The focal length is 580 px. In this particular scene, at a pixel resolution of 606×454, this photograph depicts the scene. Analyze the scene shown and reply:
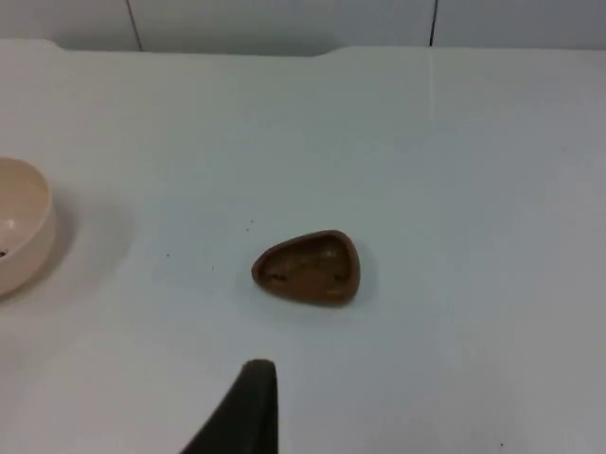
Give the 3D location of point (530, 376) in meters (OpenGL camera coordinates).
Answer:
(0.178, -0.104, -0.455)

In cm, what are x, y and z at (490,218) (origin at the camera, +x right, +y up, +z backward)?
(18.5, 2.4, -56.8)

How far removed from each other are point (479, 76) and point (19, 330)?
1.955 feet

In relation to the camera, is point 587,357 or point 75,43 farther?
point 75,43

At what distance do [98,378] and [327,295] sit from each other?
196mm

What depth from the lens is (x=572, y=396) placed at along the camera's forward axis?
1.455 feet

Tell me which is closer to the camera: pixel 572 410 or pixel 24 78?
pixel 572 410

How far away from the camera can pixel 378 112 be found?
2.257 feet

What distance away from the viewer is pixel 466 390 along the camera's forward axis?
448 mm

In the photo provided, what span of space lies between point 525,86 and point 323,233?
14.61 inches

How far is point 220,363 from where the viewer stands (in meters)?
0.468

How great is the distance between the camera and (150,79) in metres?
0.743

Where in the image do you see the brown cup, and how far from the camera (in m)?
[309, 269], 0.513 m

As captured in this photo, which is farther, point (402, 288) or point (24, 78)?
point (24, 78)

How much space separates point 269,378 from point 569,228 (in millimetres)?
525

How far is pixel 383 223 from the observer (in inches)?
22.33

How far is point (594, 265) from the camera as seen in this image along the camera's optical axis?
52.8 cm

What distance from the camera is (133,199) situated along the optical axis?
60.0cm
